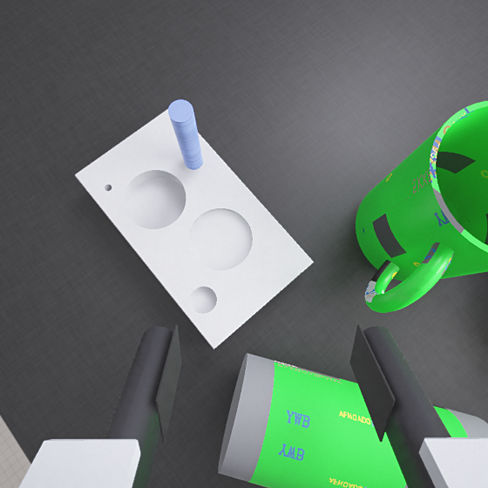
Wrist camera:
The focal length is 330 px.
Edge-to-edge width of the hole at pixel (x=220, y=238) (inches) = 1.6
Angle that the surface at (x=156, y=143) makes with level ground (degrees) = 0
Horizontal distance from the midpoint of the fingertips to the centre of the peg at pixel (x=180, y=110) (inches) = 4.6
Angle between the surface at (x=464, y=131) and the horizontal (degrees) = 90
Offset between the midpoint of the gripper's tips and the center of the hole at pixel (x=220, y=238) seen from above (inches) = 2.4
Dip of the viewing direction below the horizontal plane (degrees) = 78
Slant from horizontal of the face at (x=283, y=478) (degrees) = 35
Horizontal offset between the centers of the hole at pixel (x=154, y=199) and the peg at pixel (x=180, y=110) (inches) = 1.4
